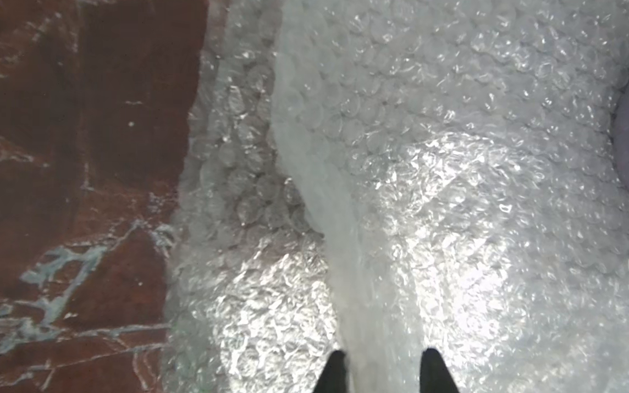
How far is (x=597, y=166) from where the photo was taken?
0.455 feet

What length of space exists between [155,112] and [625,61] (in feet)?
0.614

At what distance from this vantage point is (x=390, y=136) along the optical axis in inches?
5.37

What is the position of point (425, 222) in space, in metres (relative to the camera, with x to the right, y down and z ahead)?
(0.046, 0.010, 0.147)

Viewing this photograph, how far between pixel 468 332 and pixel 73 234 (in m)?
0.161

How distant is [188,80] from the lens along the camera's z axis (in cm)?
14.3

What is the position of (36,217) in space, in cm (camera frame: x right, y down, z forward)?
(-9.8, 0.6, 15.6)

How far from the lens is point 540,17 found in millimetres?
121

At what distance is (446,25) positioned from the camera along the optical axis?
0.122m

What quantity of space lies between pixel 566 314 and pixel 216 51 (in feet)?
0.594

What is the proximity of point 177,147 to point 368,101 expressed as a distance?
0.240 feet

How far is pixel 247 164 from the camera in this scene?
0.149 m

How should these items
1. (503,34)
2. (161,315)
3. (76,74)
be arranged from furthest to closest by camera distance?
(161,315) > (76,74) > (503,34)

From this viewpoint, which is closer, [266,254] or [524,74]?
[524,74]

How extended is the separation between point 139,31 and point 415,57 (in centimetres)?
9.9

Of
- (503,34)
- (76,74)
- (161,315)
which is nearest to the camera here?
(503,34)

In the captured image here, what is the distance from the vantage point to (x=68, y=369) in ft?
0.562

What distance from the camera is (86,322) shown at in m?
0.166

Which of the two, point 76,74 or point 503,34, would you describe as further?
point 76,74

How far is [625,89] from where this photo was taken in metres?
0.130

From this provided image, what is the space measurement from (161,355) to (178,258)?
39 mm

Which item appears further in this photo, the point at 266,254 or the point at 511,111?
the point at 266,254

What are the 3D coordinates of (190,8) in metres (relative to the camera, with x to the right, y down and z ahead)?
(-0.043, -0.064, 0.137)
